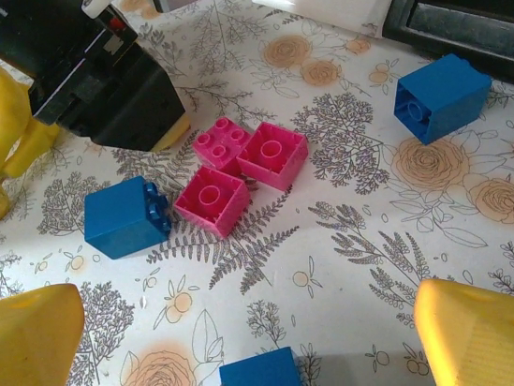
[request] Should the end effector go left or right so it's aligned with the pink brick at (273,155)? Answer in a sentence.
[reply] Relative to the end effector, the pink brick at (273,155) falls on the right.
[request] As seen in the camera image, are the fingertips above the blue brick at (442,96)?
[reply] No.
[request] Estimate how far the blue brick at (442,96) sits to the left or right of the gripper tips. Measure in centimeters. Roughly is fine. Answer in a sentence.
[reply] With respect to the gripper tips, the lateral displacement of the blue brick at (442,96) is 11 centimeters right.
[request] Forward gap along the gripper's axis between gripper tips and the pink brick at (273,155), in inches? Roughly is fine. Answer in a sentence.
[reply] The axial distance from the jaws to the pink brick at (273,155) is 5 inches.
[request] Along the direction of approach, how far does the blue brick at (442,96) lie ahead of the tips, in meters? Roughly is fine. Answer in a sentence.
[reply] The approach-axis offset between the TCP and the blue brick at (442,96) is 0.13 meters.
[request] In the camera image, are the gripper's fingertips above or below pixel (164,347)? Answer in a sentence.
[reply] The gripper's fingertips appear above pixel (164,347) in the camera image.
